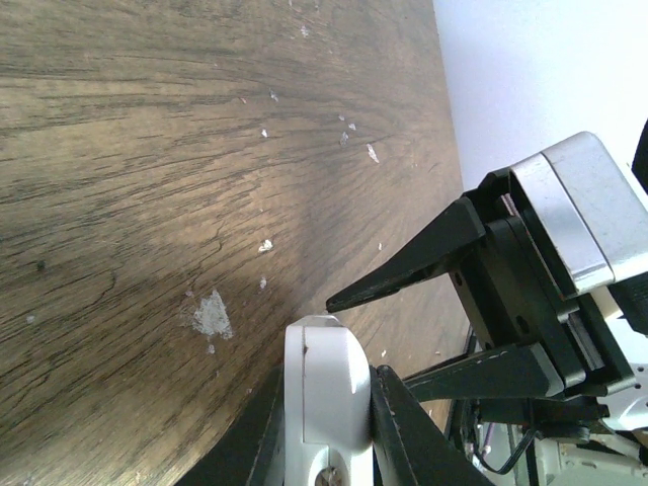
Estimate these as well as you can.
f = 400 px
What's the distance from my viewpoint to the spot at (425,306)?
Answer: 39.4 cm.
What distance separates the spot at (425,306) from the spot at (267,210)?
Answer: 26.0 cm.
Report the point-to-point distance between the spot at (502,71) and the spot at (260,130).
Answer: 60.1 cm.
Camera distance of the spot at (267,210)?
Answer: 17.9 cm.
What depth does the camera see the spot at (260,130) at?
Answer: 18.1 cm.
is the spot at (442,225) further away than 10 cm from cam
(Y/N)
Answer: Y.
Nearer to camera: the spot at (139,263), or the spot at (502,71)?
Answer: The spot at (139,263).
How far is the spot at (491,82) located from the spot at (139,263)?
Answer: 68.1 cm.
